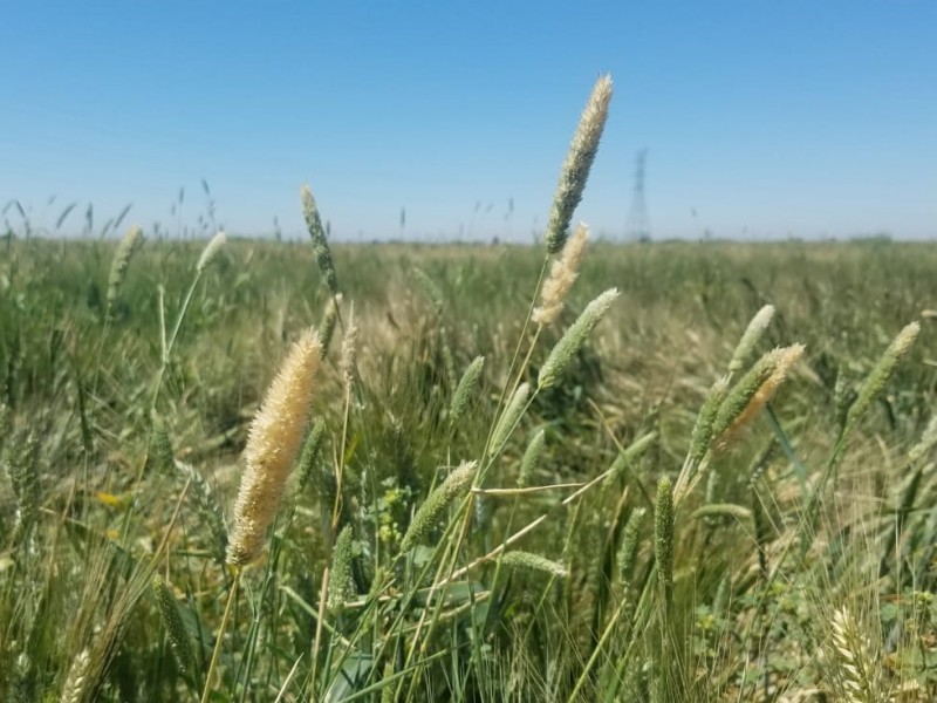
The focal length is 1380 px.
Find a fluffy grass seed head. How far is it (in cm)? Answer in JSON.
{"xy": [274, 448], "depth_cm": 37.6}
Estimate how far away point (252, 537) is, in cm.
39.0
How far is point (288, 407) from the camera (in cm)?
37.3
